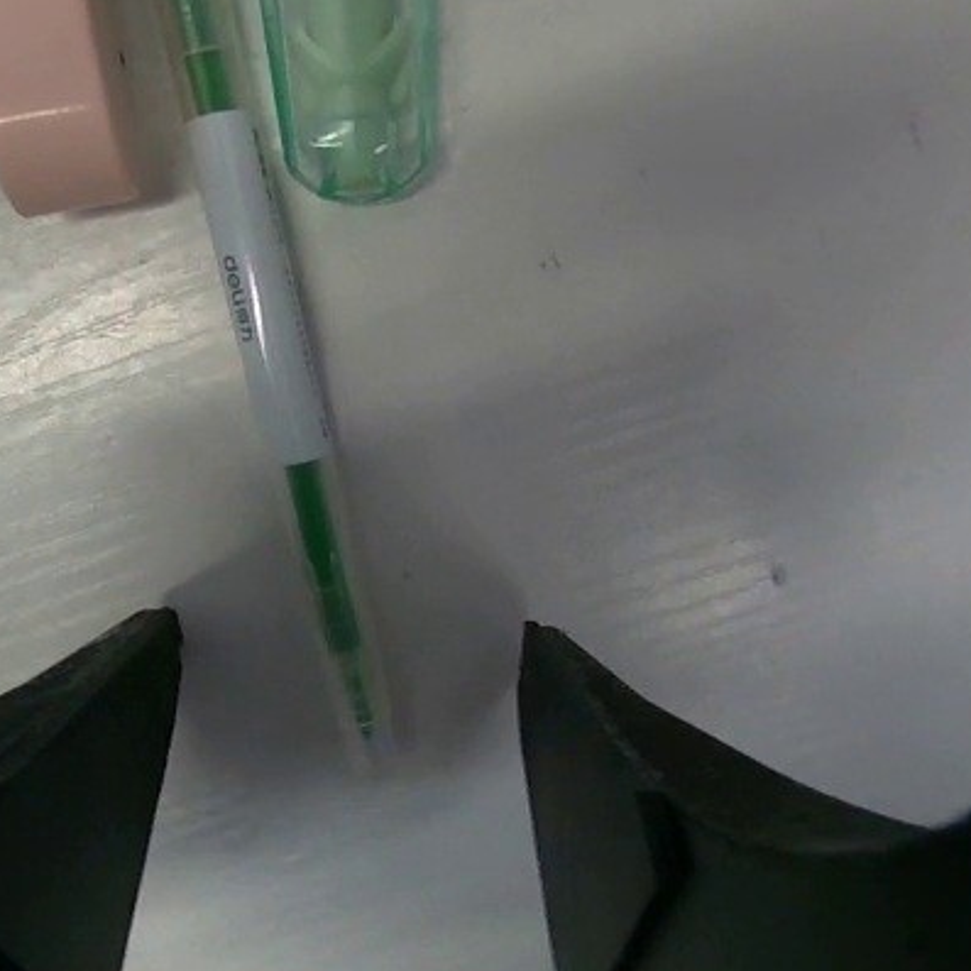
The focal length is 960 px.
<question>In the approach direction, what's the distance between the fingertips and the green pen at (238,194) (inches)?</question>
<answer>1.5 in</answer>
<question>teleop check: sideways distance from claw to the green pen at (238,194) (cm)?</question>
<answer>left 1.4 cm</answer>
